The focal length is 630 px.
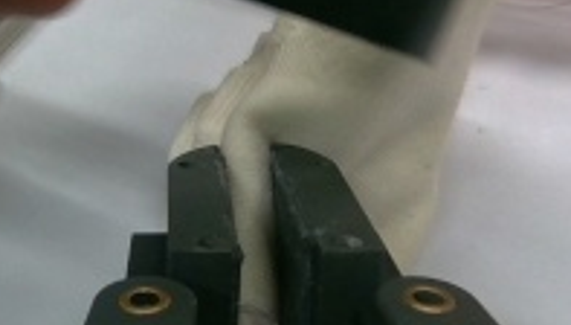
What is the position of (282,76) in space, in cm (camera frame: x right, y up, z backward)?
(-0.1, 1.2, -9.0)

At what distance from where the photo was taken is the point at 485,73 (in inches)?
6.21

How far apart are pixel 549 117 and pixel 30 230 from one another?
4.68 inches

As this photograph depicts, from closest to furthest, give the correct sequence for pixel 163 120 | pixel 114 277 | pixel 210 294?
pixel 210 294
pixel 114 277
pixel 163 120

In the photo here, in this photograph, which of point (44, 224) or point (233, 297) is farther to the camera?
point (44, 224)

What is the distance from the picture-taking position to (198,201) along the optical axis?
0.080 meters

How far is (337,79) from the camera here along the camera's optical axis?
0.088m

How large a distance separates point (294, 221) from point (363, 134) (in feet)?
0.073

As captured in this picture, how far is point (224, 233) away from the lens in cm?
7.4

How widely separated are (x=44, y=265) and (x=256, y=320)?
64 mm

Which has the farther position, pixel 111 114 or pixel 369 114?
pixel 111 114

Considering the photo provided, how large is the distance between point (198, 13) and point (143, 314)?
0.135 metres

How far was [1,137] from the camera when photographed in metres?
0.158

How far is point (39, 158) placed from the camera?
0.501ft

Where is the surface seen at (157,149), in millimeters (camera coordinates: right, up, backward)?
(-31, 3, -151)

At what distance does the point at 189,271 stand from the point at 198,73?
0.104m

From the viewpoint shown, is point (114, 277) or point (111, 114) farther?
point (111, 114)

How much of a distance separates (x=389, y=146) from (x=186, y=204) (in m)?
0.033

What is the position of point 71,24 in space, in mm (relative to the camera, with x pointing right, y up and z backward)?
(-66, 42, -186)

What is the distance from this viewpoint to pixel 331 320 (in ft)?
0.233

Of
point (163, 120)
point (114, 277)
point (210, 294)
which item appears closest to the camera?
point (210, 294)

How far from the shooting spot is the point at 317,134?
0.091 m

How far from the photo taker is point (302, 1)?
74 mm
